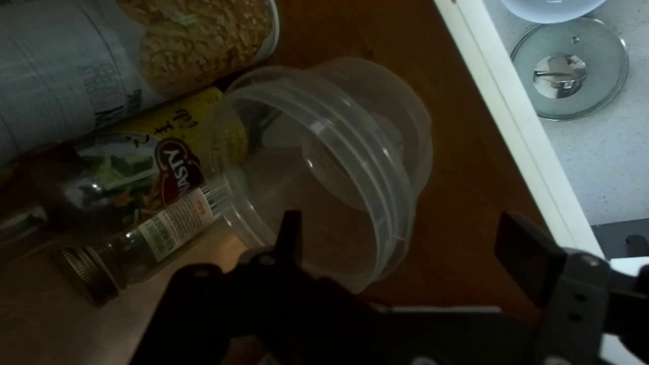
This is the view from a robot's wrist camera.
Input: how far away is point (169, 87) from the camera in this shot
No need to be exact. Spell it out.
Output: Seven inches
Input: Which is further off, point (595, 349) or point (491, 100)?
Output: Point (491, 100)
Input: Looking at this photo, what's the depth of point (25, 320)? No need to be exact. Spell it out.
Output: Ten inches
Input: Which sits further from the lens, point (200, 189) or point (559, 198)?
Output: Point (200, 189)
Input: Say the depth of point (585, 182). No need to be exact. Spell it out.
Output: Twenty-seven inches
